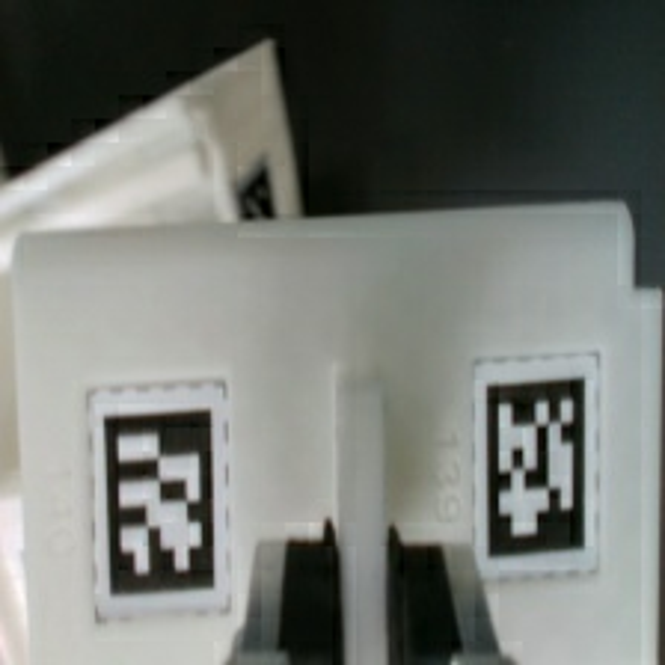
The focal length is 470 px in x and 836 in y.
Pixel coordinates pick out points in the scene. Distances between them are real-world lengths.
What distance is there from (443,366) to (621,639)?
0.198 ft

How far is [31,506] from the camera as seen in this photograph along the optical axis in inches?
4.41

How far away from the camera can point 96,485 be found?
0.112m

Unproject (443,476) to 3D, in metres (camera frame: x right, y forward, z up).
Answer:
(0.026, 0.116, -0.021)

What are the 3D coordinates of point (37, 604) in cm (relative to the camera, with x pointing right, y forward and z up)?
(-7.2, 11.3, -3.8)

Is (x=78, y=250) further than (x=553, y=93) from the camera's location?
No

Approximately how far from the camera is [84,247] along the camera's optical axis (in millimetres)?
111

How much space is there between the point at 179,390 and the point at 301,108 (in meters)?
0.086

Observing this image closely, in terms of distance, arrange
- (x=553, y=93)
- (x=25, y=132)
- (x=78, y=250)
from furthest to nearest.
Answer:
(x=25, y=132) → (x=553, y=93) → (x=78, y=250)

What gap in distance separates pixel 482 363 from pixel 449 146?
6.2 cm

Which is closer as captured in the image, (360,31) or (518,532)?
(518,532)

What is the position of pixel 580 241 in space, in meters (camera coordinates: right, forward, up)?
(0.059, 0.114, 0.012)

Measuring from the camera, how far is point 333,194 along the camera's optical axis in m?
0.179

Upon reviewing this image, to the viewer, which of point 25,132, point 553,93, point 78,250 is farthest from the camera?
point 25,132

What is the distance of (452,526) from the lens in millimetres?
116

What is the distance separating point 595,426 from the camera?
0.382 ft

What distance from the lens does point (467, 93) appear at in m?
0.156

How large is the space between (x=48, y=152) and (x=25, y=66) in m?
0.022

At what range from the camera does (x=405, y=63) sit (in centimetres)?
15.9

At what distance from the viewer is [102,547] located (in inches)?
4.45

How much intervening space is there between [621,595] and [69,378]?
0.454 ft

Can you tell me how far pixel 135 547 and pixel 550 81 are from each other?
0.141 meters
